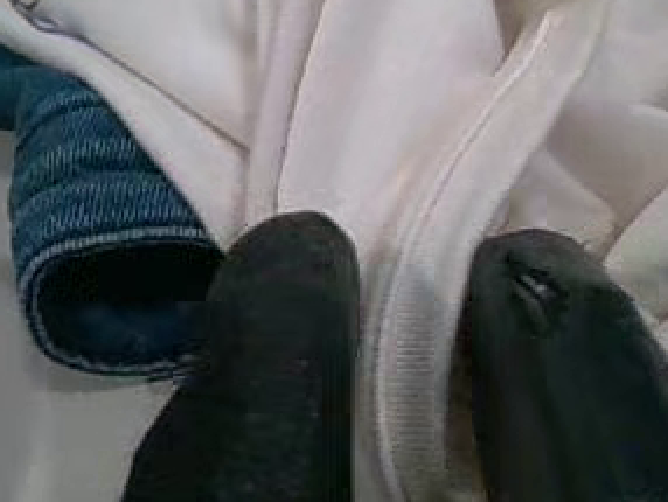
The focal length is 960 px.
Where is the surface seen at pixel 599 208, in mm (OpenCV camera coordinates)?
(33, -5, 117)

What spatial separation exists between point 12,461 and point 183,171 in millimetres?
59

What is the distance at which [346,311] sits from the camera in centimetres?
7.9

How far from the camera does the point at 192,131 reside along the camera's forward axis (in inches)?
5.37

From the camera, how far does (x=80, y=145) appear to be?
0.470 ft

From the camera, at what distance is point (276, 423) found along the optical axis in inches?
2.57

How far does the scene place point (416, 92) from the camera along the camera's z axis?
12.8 cm

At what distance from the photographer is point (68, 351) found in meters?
0.148

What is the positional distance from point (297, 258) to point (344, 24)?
0.062 metres

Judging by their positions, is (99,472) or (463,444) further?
(99,472)

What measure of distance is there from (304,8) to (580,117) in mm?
43

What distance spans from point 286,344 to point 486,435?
0.020 meters

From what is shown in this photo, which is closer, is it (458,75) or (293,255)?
(293,255)

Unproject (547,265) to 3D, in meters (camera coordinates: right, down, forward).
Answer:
(0.019, 0.001, 0.084)

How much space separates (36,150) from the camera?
0.486 ft

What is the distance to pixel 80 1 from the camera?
0.164 meters

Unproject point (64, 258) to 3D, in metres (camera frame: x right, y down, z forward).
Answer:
(-0.037, 0.001, 0.133)

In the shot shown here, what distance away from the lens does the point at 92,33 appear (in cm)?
15.7

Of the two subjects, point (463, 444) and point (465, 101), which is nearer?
point (463, 444)

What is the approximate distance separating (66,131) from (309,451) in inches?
3.82
